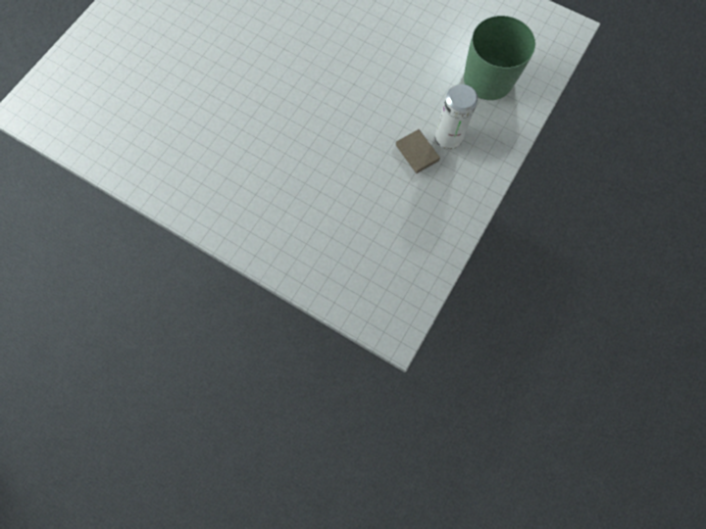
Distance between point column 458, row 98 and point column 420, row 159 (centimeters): 13.8
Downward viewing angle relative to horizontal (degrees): 73
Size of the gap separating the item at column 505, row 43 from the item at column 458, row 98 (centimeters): 7.6
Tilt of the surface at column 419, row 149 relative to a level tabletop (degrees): 0
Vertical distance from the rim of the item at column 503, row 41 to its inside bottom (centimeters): 10.3
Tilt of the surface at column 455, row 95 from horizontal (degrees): 1
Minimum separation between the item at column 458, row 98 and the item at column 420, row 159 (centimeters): 1.6
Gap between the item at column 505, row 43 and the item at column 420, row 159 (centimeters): 13.8
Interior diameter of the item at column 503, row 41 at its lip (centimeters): 11.3
